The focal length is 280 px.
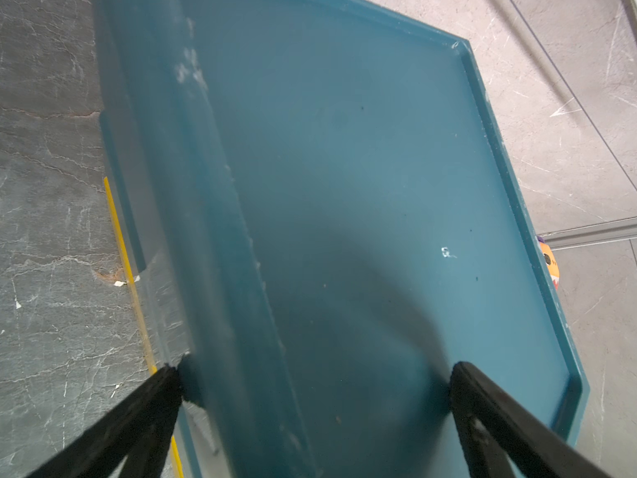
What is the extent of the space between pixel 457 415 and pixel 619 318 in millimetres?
824

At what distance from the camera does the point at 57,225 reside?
8.37 inches

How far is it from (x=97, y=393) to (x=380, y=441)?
22.8 cm

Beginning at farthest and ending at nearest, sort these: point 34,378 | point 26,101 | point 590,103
point 590,103 > point 26,101 > point 34,378

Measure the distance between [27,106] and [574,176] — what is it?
2.534 feet

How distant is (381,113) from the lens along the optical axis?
0.112 m

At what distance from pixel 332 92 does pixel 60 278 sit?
24.1 centimetres

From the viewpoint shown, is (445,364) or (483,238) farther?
(483,238)

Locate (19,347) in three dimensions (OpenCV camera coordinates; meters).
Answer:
(-0.206, 0.070, 0.191)

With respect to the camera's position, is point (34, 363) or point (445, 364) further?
point (34, 363)

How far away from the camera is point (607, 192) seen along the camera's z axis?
55.4 cm

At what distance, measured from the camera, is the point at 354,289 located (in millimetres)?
88

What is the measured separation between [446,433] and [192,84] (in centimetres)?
12.4

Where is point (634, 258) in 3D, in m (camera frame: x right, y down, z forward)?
(0.703, 0.040, 0.630)

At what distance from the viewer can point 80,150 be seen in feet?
0.750

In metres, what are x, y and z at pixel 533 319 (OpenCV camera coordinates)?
(0.110, 0.038, 0.146)

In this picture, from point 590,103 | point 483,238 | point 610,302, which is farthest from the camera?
point 610,302

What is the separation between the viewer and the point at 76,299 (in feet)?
0.695

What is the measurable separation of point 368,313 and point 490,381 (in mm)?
39

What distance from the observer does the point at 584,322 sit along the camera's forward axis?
0.672m

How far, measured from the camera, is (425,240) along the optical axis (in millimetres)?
112

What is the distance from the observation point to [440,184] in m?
0.125

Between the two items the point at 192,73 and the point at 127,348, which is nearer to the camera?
the point at 192,73
